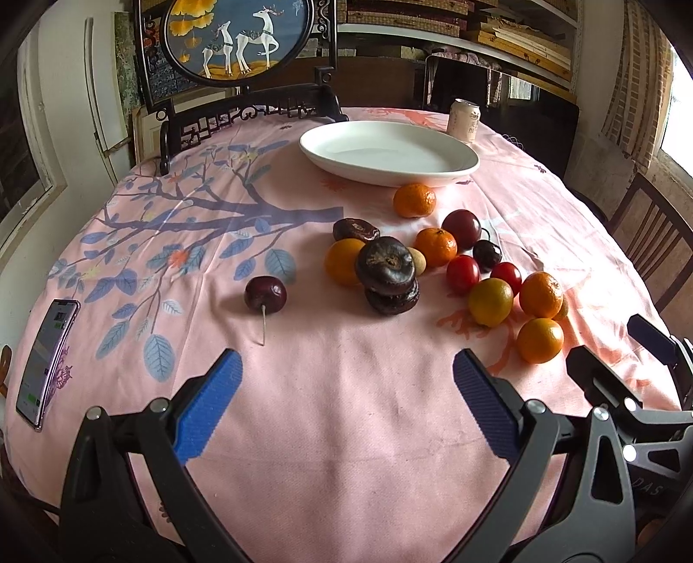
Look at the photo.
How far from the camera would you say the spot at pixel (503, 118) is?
~73.3 inches

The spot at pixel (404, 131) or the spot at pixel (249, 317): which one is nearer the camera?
the spot at pixel (249, 317)

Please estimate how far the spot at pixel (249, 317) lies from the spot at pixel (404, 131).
~16.1 inches

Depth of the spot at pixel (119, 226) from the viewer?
~10.9 inches

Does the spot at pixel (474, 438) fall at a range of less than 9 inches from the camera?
yes

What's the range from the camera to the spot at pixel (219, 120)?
~17.0 inches

